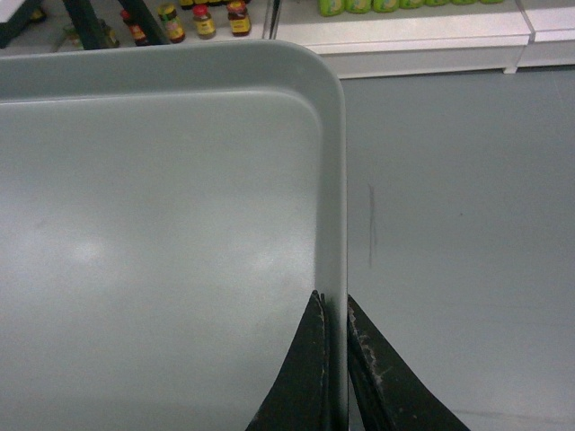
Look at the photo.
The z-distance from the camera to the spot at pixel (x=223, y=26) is 140 cm.
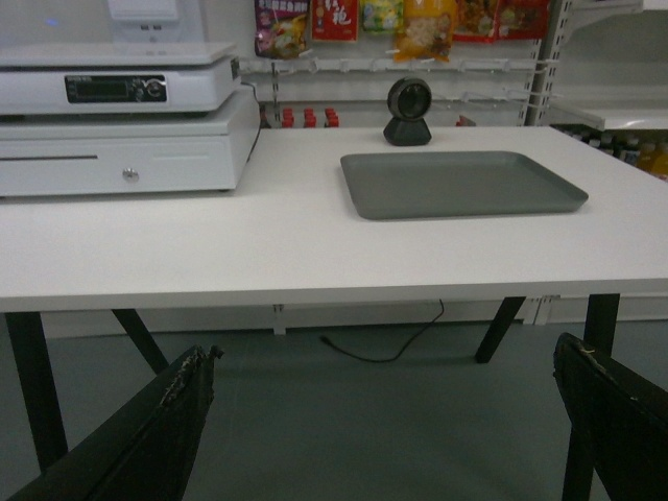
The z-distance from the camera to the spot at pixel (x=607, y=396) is 8 cm.
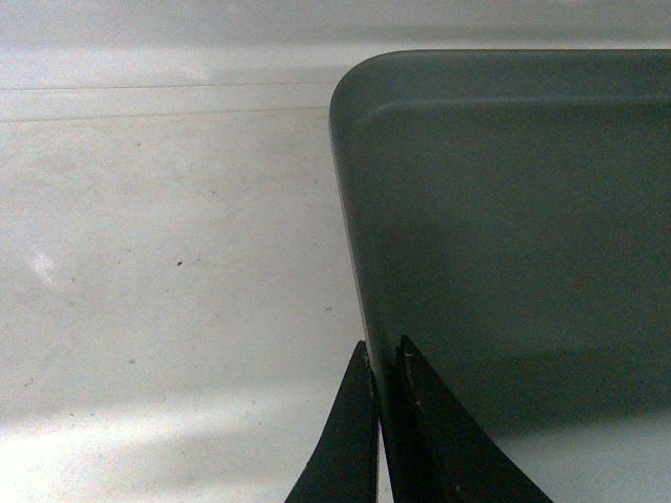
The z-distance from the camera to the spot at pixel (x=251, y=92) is 31 cm.
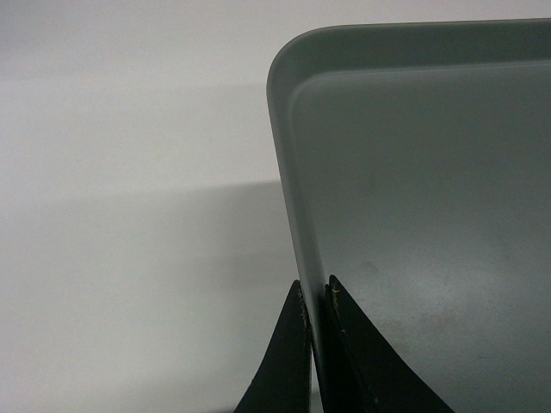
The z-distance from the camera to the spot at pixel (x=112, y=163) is 24 cm.
